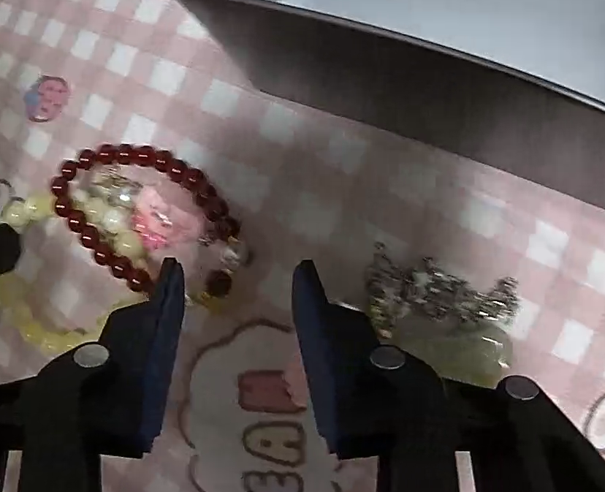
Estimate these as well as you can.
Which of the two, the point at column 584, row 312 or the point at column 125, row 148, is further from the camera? The point at column 125, row 148.
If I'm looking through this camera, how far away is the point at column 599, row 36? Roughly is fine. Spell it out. Twelve centimetres.
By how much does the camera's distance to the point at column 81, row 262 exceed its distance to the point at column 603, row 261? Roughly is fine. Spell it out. Four centimetres.
